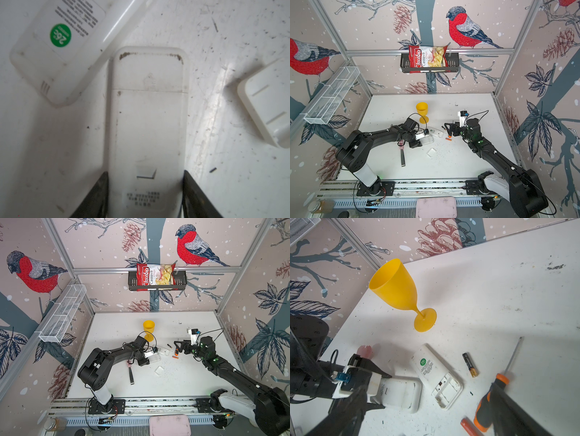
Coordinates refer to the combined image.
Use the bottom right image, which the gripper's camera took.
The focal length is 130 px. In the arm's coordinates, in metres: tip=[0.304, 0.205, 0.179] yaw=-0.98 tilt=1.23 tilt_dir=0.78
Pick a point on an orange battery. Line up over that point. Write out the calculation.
Orange battery: at (469, 426)
Going straight down, the gripper lands at: (475, 415)
Offset right in the picture ≈ -0.015 m
Offset up in the picture ≈ -0.012 m
Picture right, in the arm's axes = (cos(yaw), sin(yaw)) = (cos(-0.98), sin(-0.98)) = (0.557, -0.830)
Picture up, in the arm's axes = (-sin(yaw), cos(yaw)) = (0.830, 0.557)
Move = offset right · picture right + offset up · picture up = -0.015 · (0.557, -0.830) + (-0.012) · (0.830, 0.557) = (-0.018, 0.006) m
Target = tip + move = (0.304, 0.205) + (-0.018, 0.006) = (0.286, 0.211) m
Distance to move = √((-0.018)² + 0.006²) = 0.019 m
Already lined up (within 0.02 m)? 0.019 < 0.02, so yes
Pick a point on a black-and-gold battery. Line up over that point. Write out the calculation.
Black-and-gold battery: at (470, 365)
Going straight down, the gripper lands at: (475, 415)
Offset right in the picture ≈ 0.005 m (as if seen from straight overhead; perspective puts the point's pixel left of the landing spot)
Offset up in the picture ≈ 0.071 m
Picture right, in the arm's axes = (cos(yaw), sin(yaw)) = (cos(-0.98), sin(-0.98)) = (0.557, -0.830)
Picture up, in the arm's axes = (-sin(yaw), cos(yaw)) = (0.830, 0.557)
Move = offset right · picture right + offset up · picture up = 0.005 · (0.557, -0.830) + 0.071 · (0.830, 0.557) = (0.062, 0.035) m
Target = tip + move = (0.304, 0.205) + (0.062, 0.035) = (0.366, 0.240) m
Distance to move = √(0.062² + 0.035²) = 0.071 m
Already lined up (within 0.02 m)? 0.071 ≥ 0.02, so no
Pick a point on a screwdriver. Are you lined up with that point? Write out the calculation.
Screwdriver: at (483, 412)
Going straight down, the gripper lands at: (475, 415)
Offset right in the picture ≈ 0.013 m
Offset up in the picture ≈ 0.001 m
Picture right, in the arm's axes = (cos(yaw), sin(yaw)) = (cos(-0.98), sin(-0.98)) = (0.557, -0.830)
Picture up, in the arm's axes = (-sin(yaw), cos(yaw)) = (0.830, 0.557)
Move = offset right · picture right + offset up · picture up = 0.013 · (0.557, -0.830) + 0.001 · (0.830, 0.557) = (0.008, -0.010) m
Target = tip + move = (0.304, 0.205) + (0.008, -0.010) = (0.312, 0.195) m
Distance to move = √(0.008² + (-0.010)²) = 0.013 m
Lined up (within 0.02 m)? 0.013 < 0.02, so yes
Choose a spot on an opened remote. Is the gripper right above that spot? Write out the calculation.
Opened remote: at (437, 377)
Going straight down, the gripper lands at: (475, 415)
Offset right in the picture ≈ -0.058 m
Offset up in the picture ≈ 0.059 m
Picture right, in the arm's axes = (cos(yaw), sin(yaw)) = (cos(-0.98), sin(-0.98)) = (0.557, -0.830)
Picture up, in the arm's axes = (-sin(yaw), cos(yaw)) = (0.830, 0.557)
Move = offset right · picture right + offset up · picture up = -0.058 · (0.557, -0.830) + 0.059 · (0.830, 0.557) = (0.017, 0.081) m
Target = tip + move = (0.304, 0.205) + (0.017, 0.081) = (0.321, 0.286) m
Distance to move = √(0.017² + 0.081²) = 0.083 m
Lined up (within 0.02 m)? 0.083 ≥ 0.02, so no
